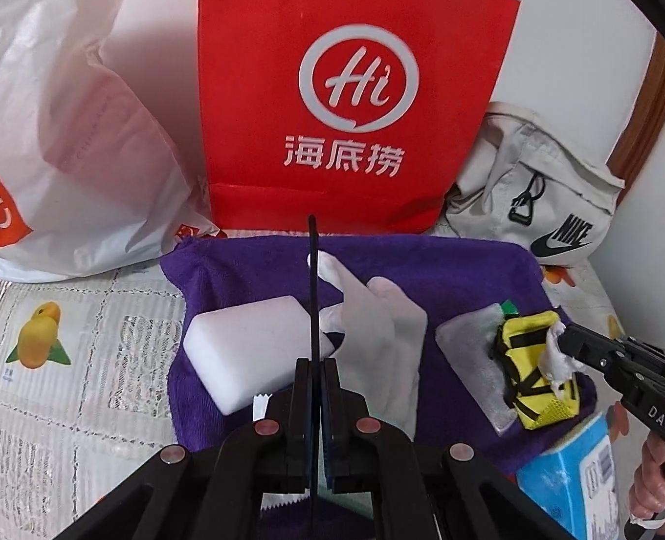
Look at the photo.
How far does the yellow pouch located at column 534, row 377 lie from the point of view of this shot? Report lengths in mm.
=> Roughly 202 millimetres
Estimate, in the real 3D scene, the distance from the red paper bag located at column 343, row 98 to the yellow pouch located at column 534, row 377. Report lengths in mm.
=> Roughly 267 millimetres
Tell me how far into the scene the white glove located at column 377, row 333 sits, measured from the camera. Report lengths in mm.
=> Roughly 156 millimetres
